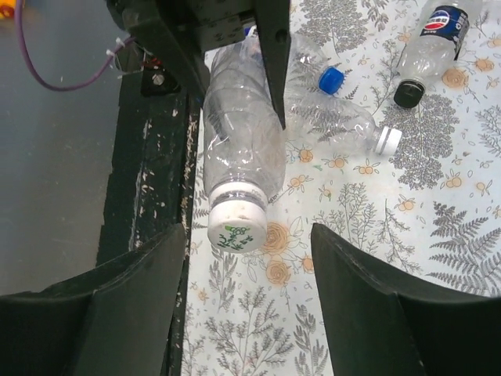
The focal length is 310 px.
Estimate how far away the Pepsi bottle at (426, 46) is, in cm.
35.4
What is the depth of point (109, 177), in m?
0.470
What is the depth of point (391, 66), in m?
0.416
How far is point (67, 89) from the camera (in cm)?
54.4
